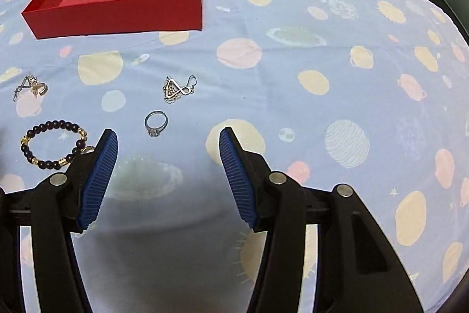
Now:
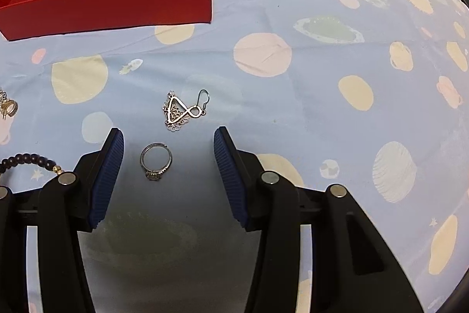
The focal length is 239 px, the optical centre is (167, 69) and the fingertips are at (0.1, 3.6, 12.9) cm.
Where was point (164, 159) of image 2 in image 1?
[162, 121]
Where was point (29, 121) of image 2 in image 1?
[58, 98]
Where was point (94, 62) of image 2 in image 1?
[112, 56]
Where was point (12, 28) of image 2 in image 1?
[41, 29]
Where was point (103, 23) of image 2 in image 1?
[118, 28]
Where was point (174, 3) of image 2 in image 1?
[174, 15]
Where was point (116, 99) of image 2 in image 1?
[129, 81]
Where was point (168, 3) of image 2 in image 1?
[170, 14]
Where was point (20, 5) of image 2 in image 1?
[48, 10]
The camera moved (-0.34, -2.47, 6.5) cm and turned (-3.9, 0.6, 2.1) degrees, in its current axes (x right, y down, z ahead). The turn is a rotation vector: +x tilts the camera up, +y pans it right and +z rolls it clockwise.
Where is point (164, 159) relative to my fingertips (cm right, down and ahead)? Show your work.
Same point in image 1: (162, 121)
Lens distortion: small
Corrected for the turn = (162, 121) rotated by (3.9, -0.6, -2.1) degrees = (161, 104)
Shift in y = 104 - 159 = -55 px
Pixels from centre = 104 - 69 = 35 px
Depth = (focal length × move down - pixels from centre × move ahead) / shift = (239 × (-2.47) - 35 × 6.5) / (-55) = (-590.33 - 227.5) / (-55) = -817.83 / (-55) = 14.9 cm
Right of the camera ≈ -0.2 cm
Down from the camera ≈ 5.9 cm
From the fingertips = (right, down, depth) - fingertips = (-0.2, 5.9, 14.9) - (0.1, 3.6, 12.9) = (-0.3, 2.3, 2.0) cm
If I closed now, would that point be between the fingertips? no
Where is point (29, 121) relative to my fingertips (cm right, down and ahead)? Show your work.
Same point in image 1: (58, 98)
Lens distortion: too large to triangulate
Estimated depth ≈ 17.4 cm
Right of the camera ≈ -11.6 cm
Down from the camera ≈ 4.3 cm
From the fingertips = (right, down, depth) - fingertips = (-11.6, 4.3, 17.4) - (0.1, 3.6, 12.9) = (-11.7, 0.7, 4.5) cm
If I closed now, would that point be between the fingertips? no
